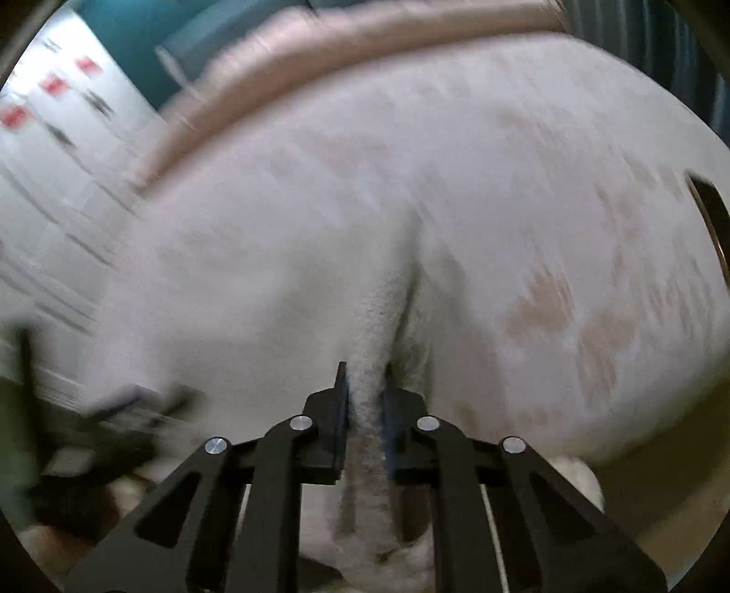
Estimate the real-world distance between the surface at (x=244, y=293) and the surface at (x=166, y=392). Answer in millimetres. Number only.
183
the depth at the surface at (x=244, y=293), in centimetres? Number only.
31.1
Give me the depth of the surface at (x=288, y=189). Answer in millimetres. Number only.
388
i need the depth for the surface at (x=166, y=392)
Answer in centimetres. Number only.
29.0
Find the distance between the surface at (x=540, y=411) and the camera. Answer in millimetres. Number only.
151
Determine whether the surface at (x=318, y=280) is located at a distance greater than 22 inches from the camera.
nope
